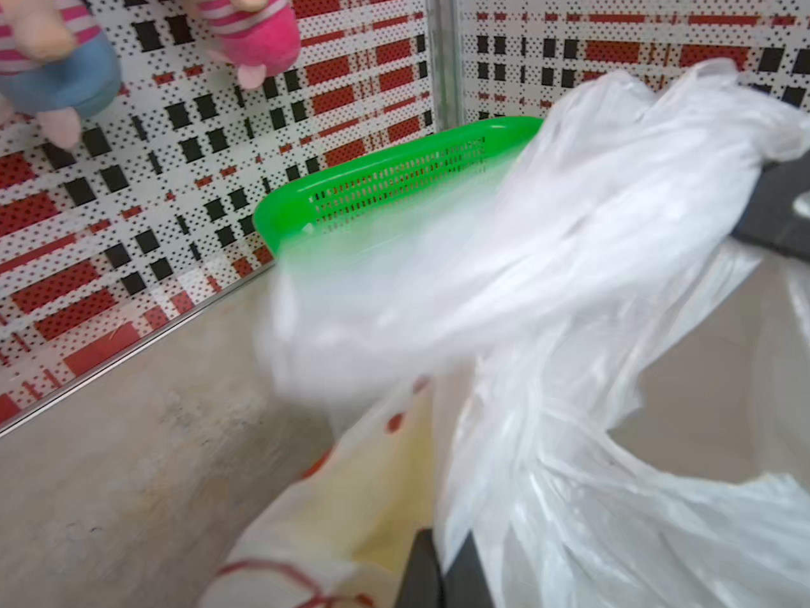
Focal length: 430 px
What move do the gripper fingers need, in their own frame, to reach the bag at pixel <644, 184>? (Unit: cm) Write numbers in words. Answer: Five centimetres right / seven centimetres up / four centimetres forward.
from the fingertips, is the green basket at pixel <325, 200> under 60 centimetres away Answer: Yep.
